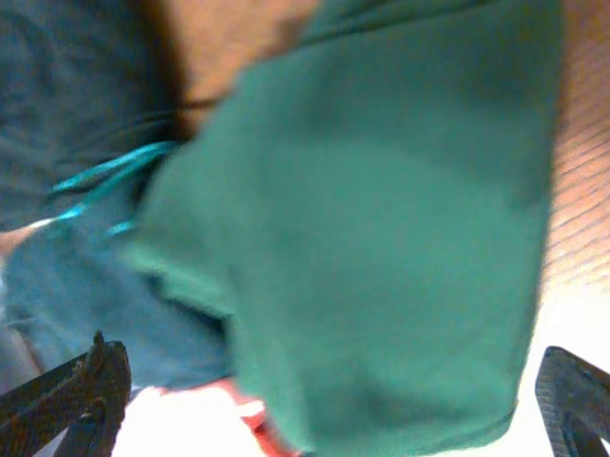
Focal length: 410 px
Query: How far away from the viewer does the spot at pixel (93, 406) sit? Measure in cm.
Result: The spot at pixel (93, 406) sits about 8.5 centimetres away.
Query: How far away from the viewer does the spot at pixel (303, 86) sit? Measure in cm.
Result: The spot at pixel (303, 86) sits about 14.6 centimetres away.
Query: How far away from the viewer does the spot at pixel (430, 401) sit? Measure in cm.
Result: The spot at pixel (430, 401) sits about 14.8 centimetres away.
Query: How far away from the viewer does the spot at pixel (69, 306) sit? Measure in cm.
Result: The spot at pixel (69, 306) sits about 26.1 centimetres away.
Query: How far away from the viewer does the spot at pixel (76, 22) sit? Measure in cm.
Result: The spot at pixel (76, 22) sits about 20.6 centimetres away.
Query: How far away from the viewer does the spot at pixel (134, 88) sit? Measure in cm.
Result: The spot at pixel (134, 88) sits about 20.6 centimetres away.
